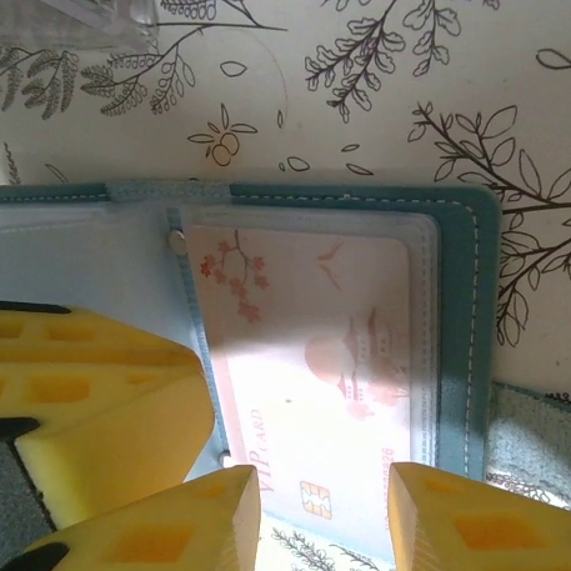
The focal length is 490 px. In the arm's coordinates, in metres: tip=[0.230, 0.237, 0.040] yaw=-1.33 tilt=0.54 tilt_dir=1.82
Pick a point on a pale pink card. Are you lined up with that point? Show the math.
Pale pink card: pixel (327, 362)
Where the gripper would land: (375, 416)
Offset right in the image ≈ -0.011 m
Offset up in the image ≈ 0.012 m
Image right, in the arm's axes = (cos(yaw), sin(yaw)) = (cos(-1.33), sin(-1.33)) = (0.238, -0.971)
Image up, in the arm's axes = (-sin(yaw), cos(yaw)) = (0.971, 0.238)
Move = offset right × image right + offset up × image up = -0.011 × (0.238, -0.971) + 0.012 × (0.971, 0.238) = (0.009, 0.014) m
Goal = tip + move = (0.230, 0.237) + (0.009, 0.014) = (0.239, 0.251) m
Distance to move = √(0.009² + 0.014²) = 0.017 m
Lined up (within 0.02 m)? 0.017 < 0.02, so yes
